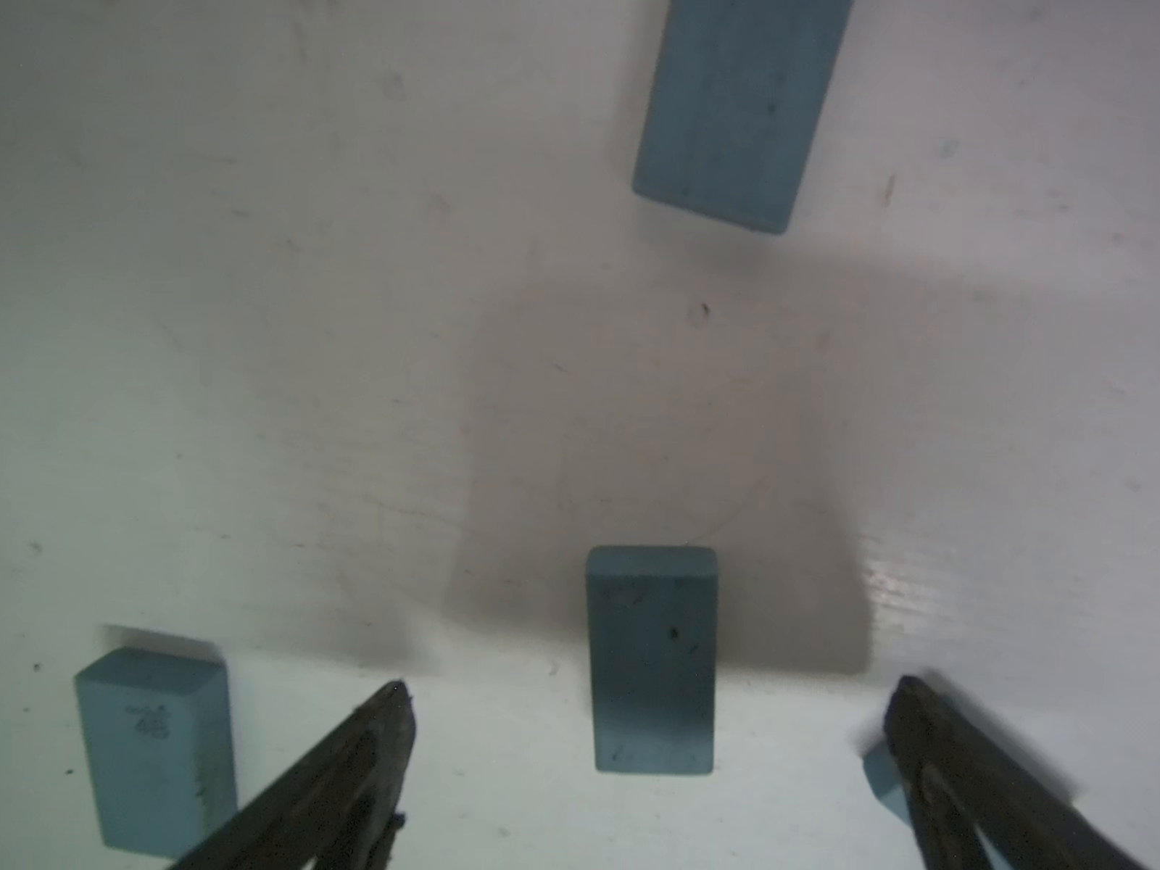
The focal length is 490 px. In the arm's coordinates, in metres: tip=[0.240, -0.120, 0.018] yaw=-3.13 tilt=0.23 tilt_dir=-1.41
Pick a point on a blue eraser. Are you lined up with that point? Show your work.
Blue eraser: at (651, 663)
Spot straight below the gripper: (654, 700)
Gap right in the image ~ -0.001 m
Gap up in the image ~ 0.008 m
Image right, in the arm's axes = (cos(yaw), sin(yaw)) = (cos(-3.13), sin(-3.13)) = (-1.000, -0.012)
Image up, in the arm's axes = (-sin(yaw), cos(yaw)) = (0.012, -1.000)
Move = gap right * image right + gap up * image up = -0.001 * (-1.000, -0.012) + 0.008 * (0.012, -1.000) = (0.001, -0.008) m
New position = tip + move = (0.240, -0.120) + (0.001, -0.008) = (0.241, -0.128) m
Length of the move = sqrt(0.001**2 + (-0.008)**2) = 0.008 m
Lined up (within 0.02 m)? 0.008 < 0.02, so yes
